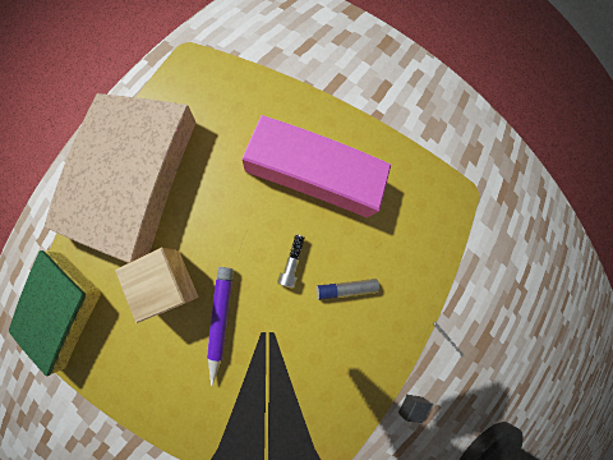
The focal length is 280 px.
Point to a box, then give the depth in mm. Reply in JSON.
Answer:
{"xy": [120, 174], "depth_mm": 160}

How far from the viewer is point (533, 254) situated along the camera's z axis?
23.3 centimetres

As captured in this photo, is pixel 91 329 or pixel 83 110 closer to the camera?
pixel 91 329

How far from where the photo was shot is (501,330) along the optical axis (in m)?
0.217

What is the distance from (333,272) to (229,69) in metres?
0.189

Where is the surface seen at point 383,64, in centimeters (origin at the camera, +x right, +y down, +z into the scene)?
(7.9, -15.7, 23.4)

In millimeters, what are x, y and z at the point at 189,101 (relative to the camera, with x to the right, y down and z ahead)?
(-94, -107, 202)

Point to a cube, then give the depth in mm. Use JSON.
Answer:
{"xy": [156, 284], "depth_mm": 147}

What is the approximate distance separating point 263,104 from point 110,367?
0.247 metres

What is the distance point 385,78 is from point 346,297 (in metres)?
0.196

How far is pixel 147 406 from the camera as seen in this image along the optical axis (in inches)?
6.51

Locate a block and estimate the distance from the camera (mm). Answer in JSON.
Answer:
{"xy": [317, 166], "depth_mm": 179}

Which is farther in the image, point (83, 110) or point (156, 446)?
point (83, 110)

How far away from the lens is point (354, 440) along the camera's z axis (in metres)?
0.185

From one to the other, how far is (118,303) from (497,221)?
335mm

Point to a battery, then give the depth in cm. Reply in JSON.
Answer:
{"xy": [348, 289], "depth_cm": 18.9}

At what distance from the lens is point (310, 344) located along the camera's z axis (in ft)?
0.627

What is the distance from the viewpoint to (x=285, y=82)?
8.48 inches

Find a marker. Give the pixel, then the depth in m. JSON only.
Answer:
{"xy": [219, 320], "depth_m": 0.174}

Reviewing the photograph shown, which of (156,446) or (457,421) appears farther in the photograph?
(457,421)

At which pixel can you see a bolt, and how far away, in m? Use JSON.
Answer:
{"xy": [291, 263], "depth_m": 0.186}

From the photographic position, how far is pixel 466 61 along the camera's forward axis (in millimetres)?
1204

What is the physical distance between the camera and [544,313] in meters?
0.229
